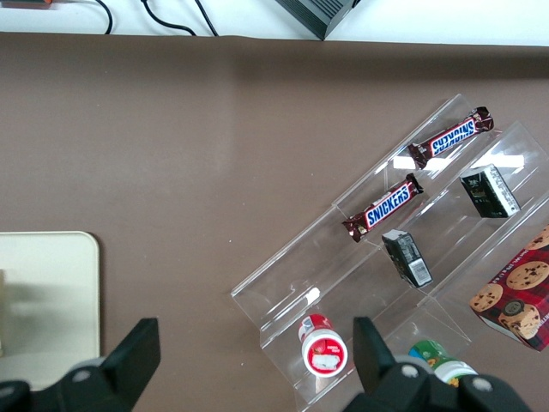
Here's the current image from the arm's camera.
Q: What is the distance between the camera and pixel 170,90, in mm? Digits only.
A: 602
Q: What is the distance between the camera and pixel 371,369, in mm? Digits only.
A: 118
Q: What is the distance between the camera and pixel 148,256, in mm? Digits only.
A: 599
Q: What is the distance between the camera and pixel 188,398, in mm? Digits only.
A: 603
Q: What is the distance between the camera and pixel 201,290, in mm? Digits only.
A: 600
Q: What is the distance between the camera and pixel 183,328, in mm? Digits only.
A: 600
